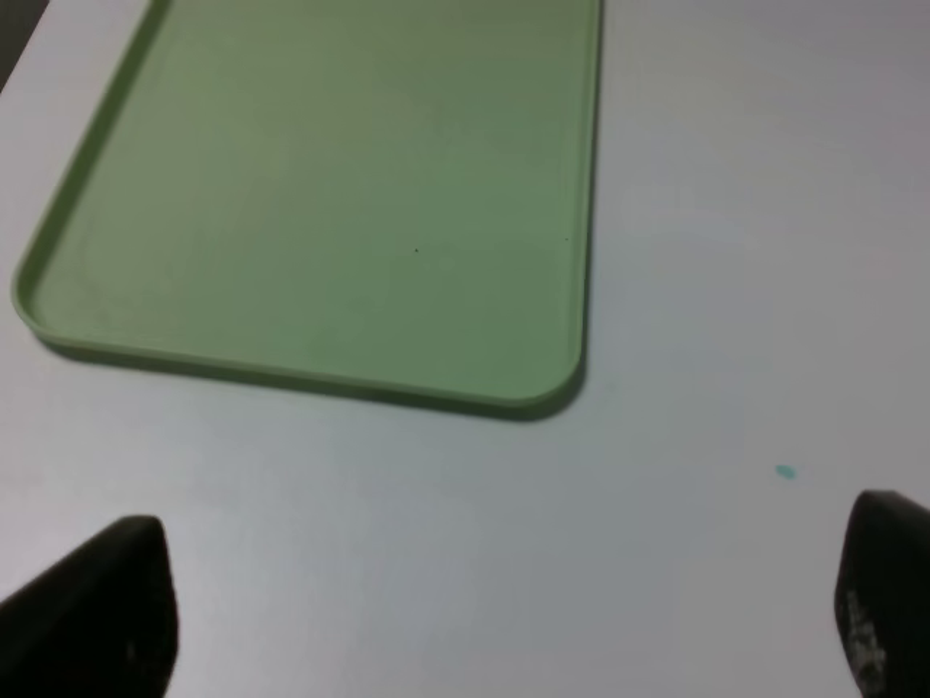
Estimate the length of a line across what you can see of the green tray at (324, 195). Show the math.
Physical size ≈ 26.4 cm
Edge pixels: (64, 179), (588, 206)
Size in pixels = sqrt((588 - 64)^2 + (206 - 179)^2) = 525 px
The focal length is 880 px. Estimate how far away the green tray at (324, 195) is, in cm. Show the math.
Distance = focal length * physical size / size in pixels = 880 * 26.4 / 525 = 44.3 cm
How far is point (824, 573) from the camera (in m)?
0.365
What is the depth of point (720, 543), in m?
0.368
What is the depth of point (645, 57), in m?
0.533
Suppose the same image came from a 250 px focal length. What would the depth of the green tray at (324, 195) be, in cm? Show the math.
Distance = focal length * physical size / size in pixels = 250 * 26.4 / 525 = 12.6 cm
